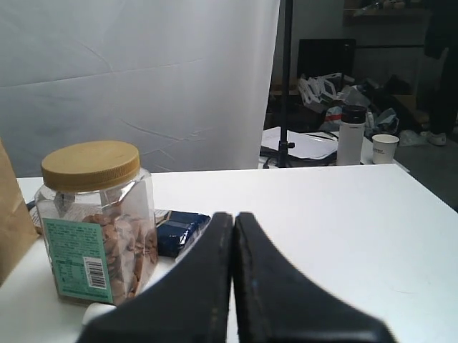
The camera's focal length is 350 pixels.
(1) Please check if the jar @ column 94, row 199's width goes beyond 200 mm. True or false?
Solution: false
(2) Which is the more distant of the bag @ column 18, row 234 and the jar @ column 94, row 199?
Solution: the bag
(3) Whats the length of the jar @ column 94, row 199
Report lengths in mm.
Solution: around 175 mm
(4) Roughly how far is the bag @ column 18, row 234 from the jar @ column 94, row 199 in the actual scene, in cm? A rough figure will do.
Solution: around 17 cm
